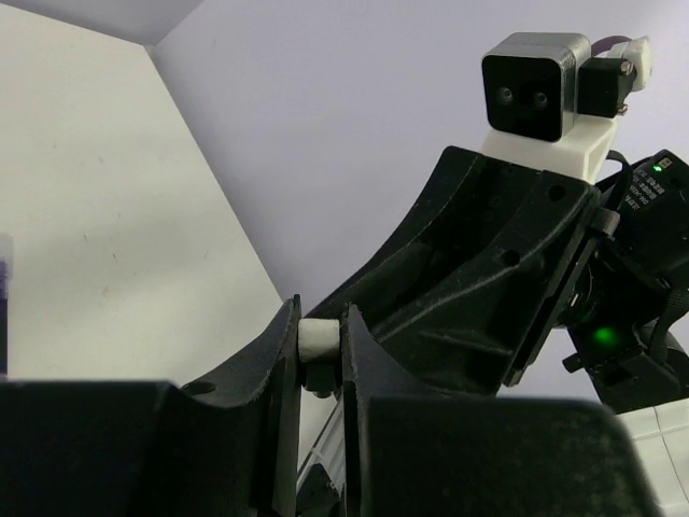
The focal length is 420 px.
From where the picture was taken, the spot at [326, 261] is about 74.4 centimeters away.
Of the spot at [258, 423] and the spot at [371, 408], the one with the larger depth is the spot at [258, 423].
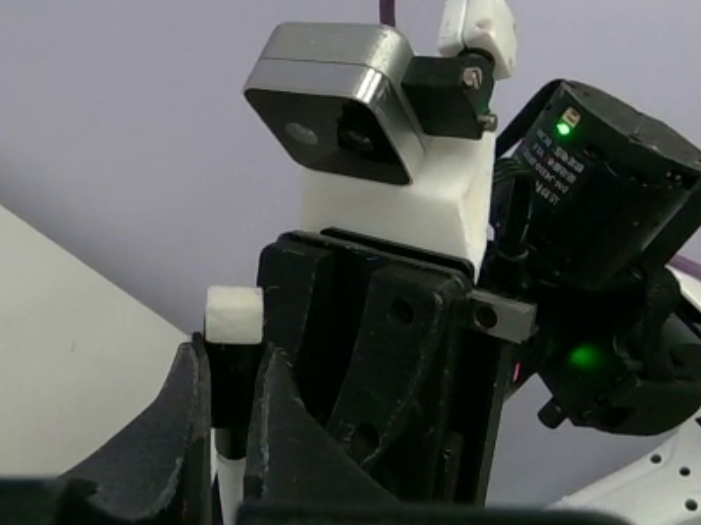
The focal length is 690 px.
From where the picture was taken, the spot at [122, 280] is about 80.6 centimeters away.
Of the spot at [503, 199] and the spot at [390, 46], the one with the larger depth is the spot at [503, 199].
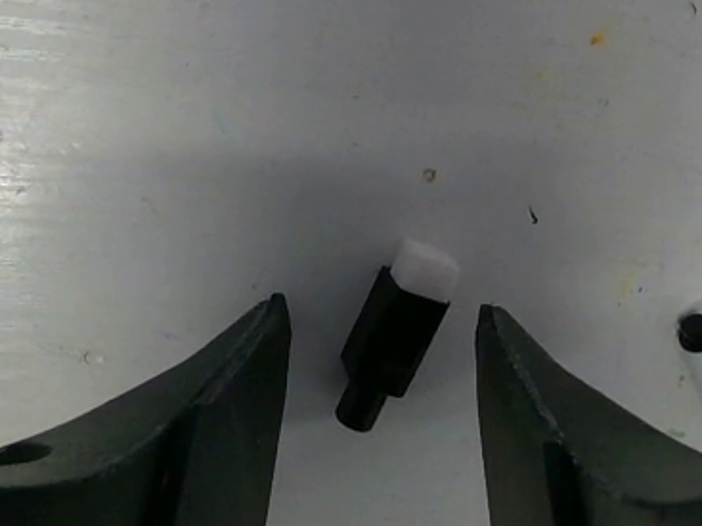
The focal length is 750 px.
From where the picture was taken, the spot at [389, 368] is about 15.4 centimeters away.
